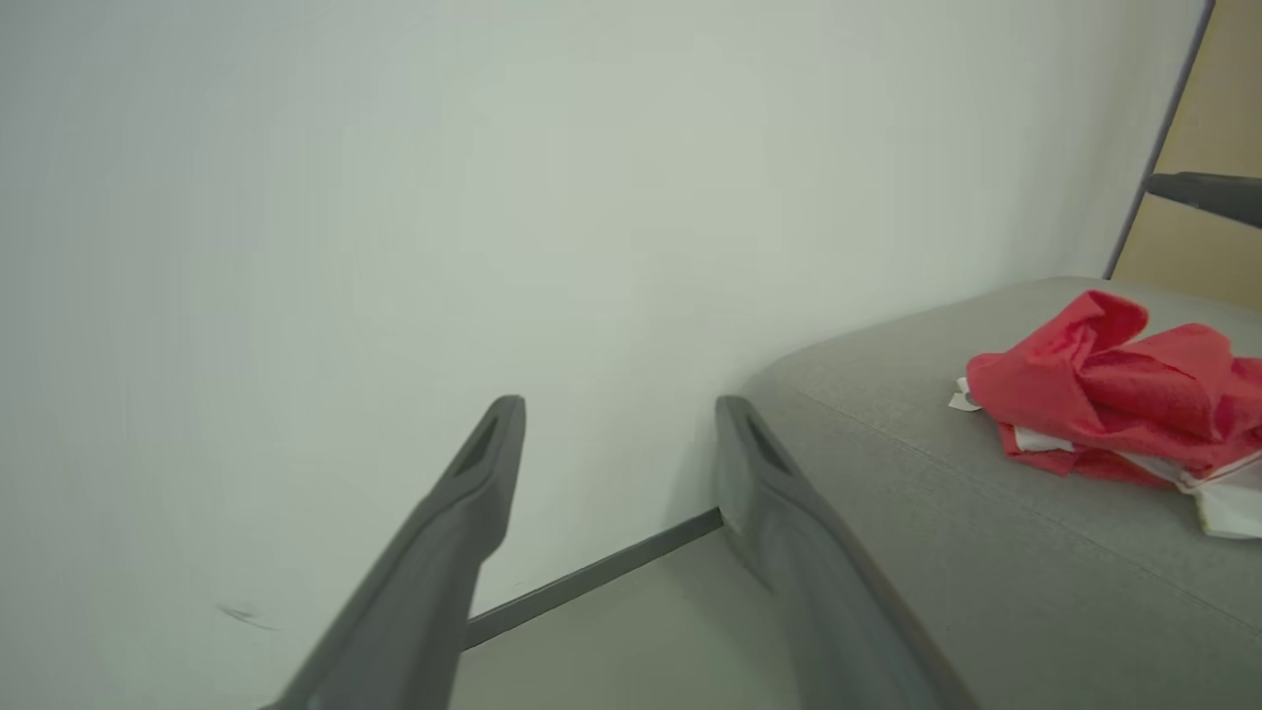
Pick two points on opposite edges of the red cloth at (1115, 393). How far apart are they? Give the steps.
Actual size ≈ 13.9 cm
Edge pixels: (1107, 477), (1125, 299)
Size in pixels = sqrt((1125 - 1107)^2 + (477 - 299)^2) = 179 px
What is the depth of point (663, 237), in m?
0.50
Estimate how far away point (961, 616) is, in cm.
38.8
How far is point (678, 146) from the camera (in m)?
0.47
